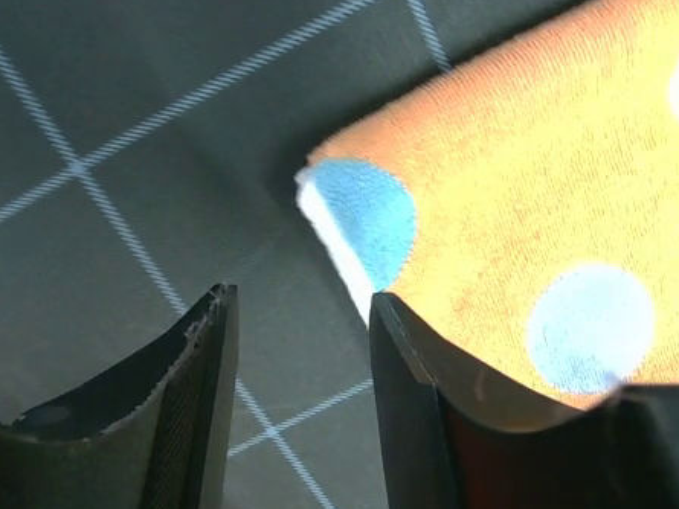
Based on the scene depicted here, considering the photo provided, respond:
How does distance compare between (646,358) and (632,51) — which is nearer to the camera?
(632,51)

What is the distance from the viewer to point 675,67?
165mm

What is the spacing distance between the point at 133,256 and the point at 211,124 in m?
0.048

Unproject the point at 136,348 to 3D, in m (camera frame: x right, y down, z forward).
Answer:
(-0.065, 0.030, 0.192)

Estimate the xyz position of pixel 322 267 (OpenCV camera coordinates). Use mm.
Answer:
(-5, 4, 187)

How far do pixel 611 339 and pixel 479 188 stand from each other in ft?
0.232

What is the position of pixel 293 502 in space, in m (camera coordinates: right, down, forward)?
(-0.017, 0.091, 0.222)

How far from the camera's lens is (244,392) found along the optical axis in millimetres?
202

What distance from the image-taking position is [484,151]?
171 mm

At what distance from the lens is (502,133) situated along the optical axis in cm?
16.9

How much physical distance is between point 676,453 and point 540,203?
6.00 inches

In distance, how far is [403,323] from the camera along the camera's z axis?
116 mm

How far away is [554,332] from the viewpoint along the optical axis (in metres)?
0.195

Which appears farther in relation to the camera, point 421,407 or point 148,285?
point 148,285

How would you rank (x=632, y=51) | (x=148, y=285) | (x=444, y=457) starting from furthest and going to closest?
(x=148, y=285)
(x=632, y=51)
(x=444, y=457)

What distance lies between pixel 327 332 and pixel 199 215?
56 millimetres

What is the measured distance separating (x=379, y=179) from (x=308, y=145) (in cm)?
2.2

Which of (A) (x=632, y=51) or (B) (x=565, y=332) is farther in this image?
(B) (x=565, y=332)

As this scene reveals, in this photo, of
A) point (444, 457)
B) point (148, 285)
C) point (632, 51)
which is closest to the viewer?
point (444, 457)

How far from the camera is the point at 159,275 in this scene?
183mm

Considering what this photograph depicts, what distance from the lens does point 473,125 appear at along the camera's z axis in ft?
0.550

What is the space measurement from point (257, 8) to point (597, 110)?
9.8 cm

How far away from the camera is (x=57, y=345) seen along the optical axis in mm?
189
